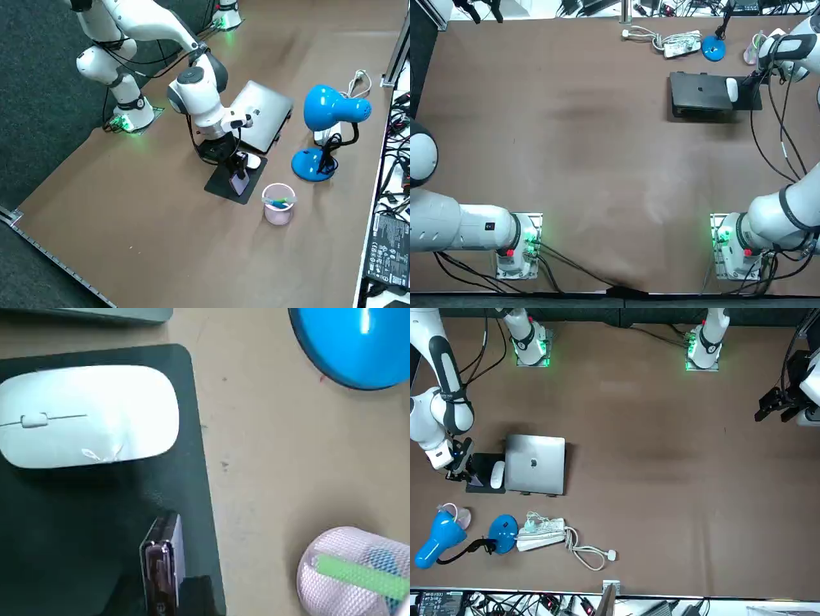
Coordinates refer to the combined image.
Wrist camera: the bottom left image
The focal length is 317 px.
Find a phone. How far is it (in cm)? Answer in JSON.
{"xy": [163, 556], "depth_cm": 12.4}
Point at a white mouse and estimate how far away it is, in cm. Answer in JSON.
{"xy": [86, 417], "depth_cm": 18.5}
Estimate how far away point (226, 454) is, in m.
0.23
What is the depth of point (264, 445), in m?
0.24
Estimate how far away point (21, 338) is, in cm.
19.7
